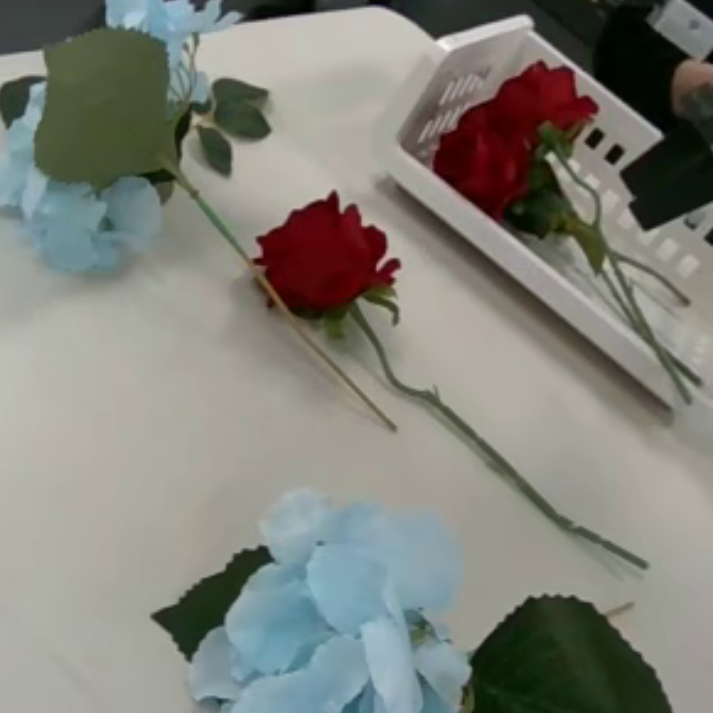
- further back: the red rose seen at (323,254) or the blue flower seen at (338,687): red rose
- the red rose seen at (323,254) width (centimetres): 7
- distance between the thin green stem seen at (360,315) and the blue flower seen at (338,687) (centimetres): 32
